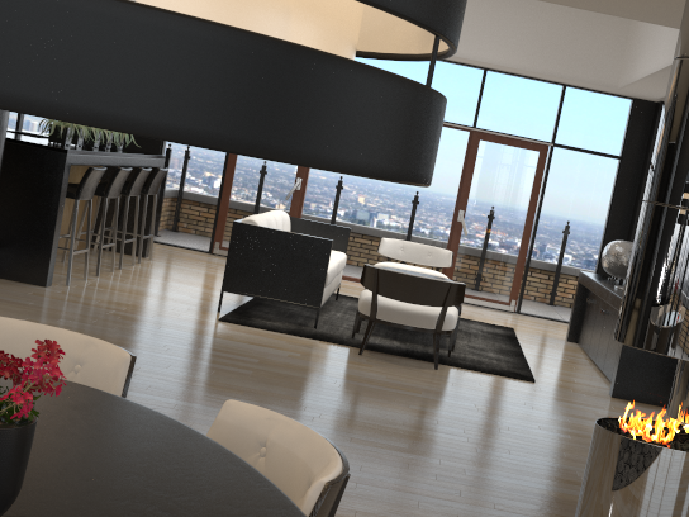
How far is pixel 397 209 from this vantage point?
14992 mm

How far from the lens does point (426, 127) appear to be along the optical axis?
74 cm

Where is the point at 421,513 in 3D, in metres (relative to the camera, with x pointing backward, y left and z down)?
(-4.73, -0.33, 1.09)

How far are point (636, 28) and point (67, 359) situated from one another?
9832mm

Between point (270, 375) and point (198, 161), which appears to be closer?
point (270, 375)

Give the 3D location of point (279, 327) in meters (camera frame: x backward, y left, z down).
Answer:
(-8.81, 0.50, 0.54)

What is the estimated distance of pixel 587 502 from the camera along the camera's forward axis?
4.58 m

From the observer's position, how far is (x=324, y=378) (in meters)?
7.25

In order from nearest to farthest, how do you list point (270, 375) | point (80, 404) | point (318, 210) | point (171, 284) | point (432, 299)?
1. point (80, 404)
2. point (270, 375)
3. point (432, 299)
4. point (171, 284)
5. point (318, 210)

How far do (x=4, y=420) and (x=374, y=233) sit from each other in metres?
13.3

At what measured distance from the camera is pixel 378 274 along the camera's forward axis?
8300mm

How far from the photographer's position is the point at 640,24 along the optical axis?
11557mm

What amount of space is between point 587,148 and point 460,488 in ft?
27.5

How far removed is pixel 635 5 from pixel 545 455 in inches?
118

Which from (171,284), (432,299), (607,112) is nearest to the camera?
(432,299)

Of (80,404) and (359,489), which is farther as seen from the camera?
(359,489)

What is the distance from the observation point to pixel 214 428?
271 centimetres

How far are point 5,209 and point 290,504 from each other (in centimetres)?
718

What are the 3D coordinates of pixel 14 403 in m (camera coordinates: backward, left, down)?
(-1.69, 0.48, 0.21)

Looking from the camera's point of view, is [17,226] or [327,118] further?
[17,226]

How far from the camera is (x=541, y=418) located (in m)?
7.19

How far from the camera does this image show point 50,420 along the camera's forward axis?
2.39 meters

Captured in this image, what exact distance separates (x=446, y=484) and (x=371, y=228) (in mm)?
9898
